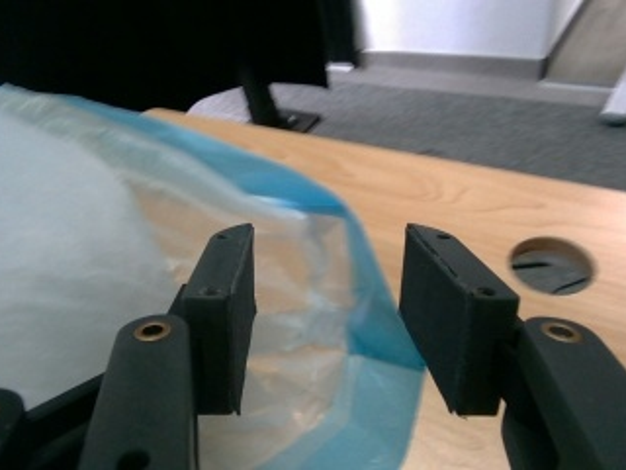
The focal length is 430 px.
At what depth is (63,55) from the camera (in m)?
1.098

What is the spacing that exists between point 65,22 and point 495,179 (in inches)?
47.02

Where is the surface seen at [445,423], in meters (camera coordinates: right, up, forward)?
(0.071, -0.101, 0.231)

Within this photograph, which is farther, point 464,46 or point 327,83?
point 464,46

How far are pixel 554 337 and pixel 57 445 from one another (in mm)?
76

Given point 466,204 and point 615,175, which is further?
point 615,175

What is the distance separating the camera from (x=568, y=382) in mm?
59

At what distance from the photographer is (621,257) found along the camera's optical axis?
27.9 centimetres

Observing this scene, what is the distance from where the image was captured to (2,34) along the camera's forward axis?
983 mm

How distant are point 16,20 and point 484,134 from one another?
1.351 m

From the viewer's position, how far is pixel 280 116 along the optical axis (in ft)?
5.392

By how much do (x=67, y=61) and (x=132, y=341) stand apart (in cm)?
131.8

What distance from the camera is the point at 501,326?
75 mm

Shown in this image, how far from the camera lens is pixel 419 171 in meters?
0.380

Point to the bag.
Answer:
(34, 255)

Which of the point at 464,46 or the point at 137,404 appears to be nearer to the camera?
the point at 137,404

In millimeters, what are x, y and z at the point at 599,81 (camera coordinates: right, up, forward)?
(937, 503, 1432)

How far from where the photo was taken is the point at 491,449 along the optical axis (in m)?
0.218
